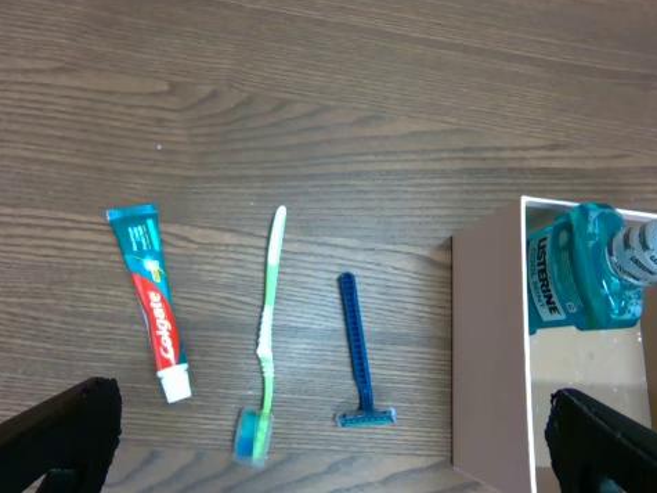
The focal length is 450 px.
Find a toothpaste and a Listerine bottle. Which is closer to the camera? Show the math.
Toothpaste: pixel (132, 220), depth ~ 32.7 cm
Listerine bottle: pixel (596, 258), depth ~ 25.0 cm
Compare the depths: 25.0 < 32.7
Closer to the camera: Listerine bottle
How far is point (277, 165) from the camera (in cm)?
37.0
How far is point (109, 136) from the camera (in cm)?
35.0
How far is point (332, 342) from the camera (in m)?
0.345
